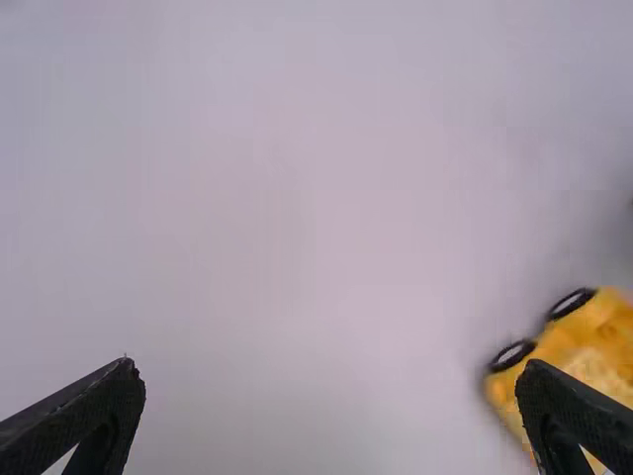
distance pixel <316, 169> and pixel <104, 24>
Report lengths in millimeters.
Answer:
199
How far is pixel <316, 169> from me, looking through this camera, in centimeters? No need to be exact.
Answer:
25
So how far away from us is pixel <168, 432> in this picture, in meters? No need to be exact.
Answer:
0.19
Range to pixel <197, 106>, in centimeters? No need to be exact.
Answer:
26
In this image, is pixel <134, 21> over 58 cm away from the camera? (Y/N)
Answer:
N
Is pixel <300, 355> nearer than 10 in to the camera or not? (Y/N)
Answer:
Y
